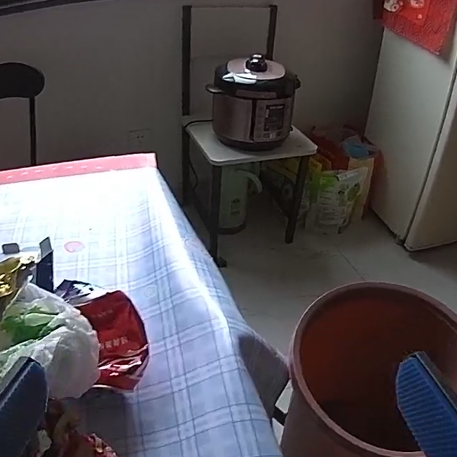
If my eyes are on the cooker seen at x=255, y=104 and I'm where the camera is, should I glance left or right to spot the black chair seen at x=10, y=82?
left
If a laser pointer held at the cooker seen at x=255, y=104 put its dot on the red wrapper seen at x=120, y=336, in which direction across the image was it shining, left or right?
left
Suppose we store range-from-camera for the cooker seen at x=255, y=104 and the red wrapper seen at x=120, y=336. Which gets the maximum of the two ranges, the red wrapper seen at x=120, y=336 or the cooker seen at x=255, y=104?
the cooker
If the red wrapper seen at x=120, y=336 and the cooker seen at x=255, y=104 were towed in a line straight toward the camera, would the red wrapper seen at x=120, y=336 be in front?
yes
